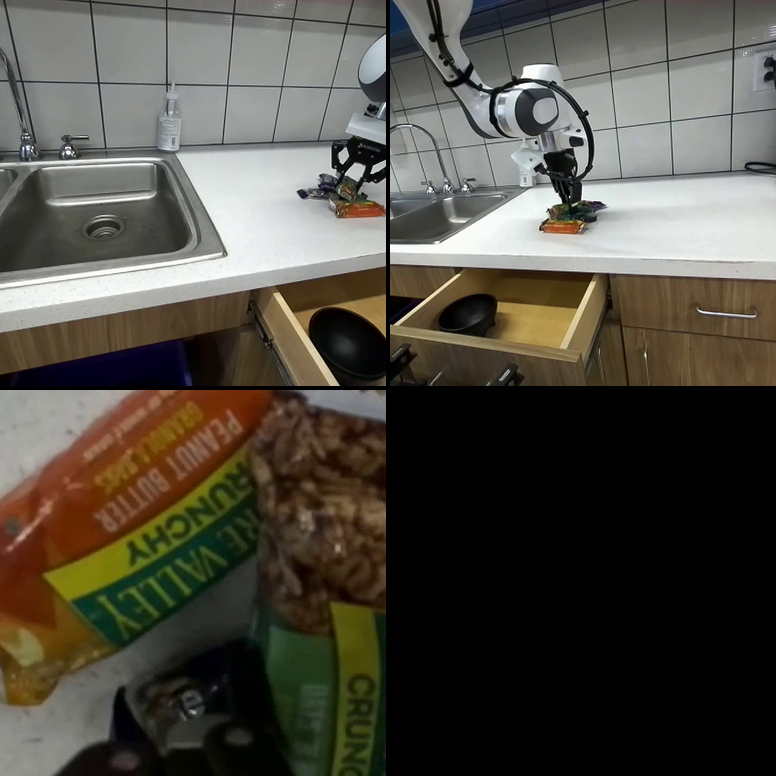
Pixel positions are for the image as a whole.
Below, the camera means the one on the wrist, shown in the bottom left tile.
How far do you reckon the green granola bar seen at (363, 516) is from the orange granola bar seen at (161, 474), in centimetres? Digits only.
4.5
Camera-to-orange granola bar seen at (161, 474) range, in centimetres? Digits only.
15.5
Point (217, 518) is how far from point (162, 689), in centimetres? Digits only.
5.3
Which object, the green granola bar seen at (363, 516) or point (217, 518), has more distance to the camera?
point (217, 518)
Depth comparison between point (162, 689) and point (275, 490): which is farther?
point (162, 689)
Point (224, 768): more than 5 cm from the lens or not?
yes
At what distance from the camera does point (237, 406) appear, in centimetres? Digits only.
15.1
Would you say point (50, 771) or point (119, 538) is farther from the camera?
point (50, 771)
